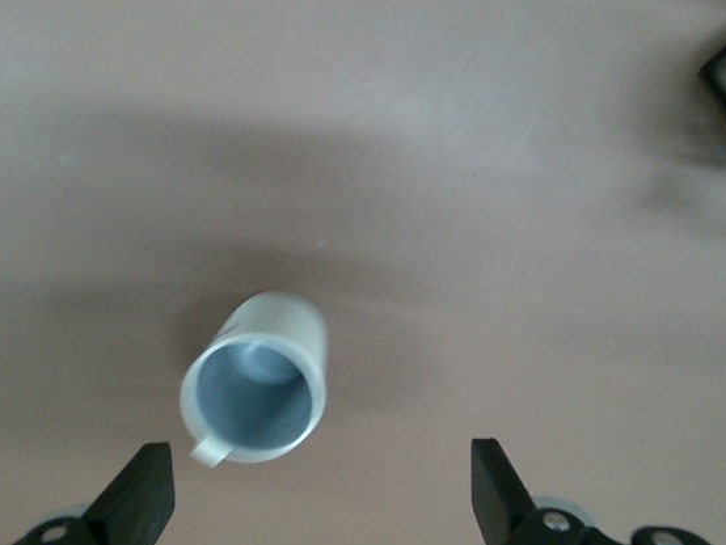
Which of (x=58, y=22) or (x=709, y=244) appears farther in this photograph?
(x=709, y=244)

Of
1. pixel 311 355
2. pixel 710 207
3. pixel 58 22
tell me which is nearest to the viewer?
pixel 311 355

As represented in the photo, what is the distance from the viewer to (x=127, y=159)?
0.360m

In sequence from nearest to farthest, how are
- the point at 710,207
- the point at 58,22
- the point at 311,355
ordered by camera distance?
the point at 311,355 < the point at 58,22 < the point at 710,207

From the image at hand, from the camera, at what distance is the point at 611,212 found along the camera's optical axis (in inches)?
14.62

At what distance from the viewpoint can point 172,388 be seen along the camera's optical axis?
412 mm

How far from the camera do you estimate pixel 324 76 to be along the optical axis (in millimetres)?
344

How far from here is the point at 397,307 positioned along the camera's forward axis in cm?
39.2

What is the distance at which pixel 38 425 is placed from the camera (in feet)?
1.380

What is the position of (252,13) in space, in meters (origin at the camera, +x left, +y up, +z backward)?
(0.074, 0.173, -0.333)

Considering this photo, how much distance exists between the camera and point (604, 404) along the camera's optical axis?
1.365ft

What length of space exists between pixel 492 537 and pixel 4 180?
40.1 cm

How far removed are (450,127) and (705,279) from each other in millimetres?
229

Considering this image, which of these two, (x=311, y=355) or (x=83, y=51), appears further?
(x=83, y=51)

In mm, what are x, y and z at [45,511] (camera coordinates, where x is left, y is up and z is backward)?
(281, -212, -445)

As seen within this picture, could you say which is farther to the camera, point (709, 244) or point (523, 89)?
point (709, 244)

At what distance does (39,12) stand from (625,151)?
0.414 meters

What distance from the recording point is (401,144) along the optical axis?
35.7 cm

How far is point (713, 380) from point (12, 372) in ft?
1.864

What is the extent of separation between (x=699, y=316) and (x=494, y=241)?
174 mm

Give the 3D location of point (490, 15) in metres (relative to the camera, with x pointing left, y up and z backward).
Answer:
(-0.085, 0.172, -0.333)

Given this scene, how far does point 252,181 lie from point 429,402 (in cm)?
22.4

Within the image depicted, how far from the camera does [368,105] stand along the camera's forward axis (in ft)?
1.147
